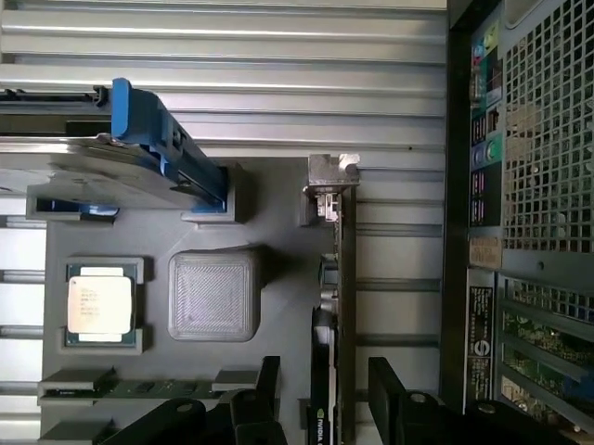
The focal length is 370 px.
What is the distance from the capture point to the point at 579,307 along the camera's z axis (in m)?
0.15

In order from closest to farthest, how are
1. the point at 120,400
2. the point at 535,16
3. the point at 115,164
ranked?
the point at 115,164
the point at 535,16
the point at 120,400

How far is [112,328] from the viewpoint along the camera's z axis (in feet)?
0.78

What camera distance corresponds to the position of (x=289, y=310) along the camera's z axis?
0.827 ft

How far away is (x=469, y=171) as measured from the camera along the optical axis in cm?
24.3

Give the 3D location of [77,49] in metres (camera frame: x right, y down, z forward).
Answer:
(-0.161, -0.131, 0.266)

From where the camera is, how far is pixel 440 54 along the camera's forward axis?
0.26m

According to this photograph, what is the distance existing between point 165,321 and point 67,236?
0.297ft

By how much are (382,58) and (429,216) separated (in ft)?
0.39

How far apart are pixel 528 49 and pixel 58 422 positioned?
1.199ft

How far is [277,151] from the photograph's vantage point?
0.26 metres

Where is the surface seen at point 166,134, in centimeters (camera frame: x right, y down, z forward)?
(-4.1, -2.9, 11.5)

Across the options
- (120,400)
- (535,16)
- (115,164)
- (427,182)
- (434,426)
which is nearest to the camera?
(434,426)

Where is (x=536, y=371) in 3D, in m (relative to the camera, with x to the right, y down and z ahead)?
(0.131, 0.079, 0.196)

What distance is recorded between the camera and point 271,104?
0.866ft

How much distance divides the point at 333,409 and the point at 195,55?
0.25 m

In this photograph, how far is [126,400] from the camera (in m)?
0.22

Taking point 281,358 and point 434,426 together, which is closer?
point 434,426

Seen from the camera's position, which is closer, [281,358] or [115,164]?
[115,164]

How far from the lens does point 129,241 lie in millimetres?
253

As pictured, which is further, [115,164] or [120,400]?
[120,400]
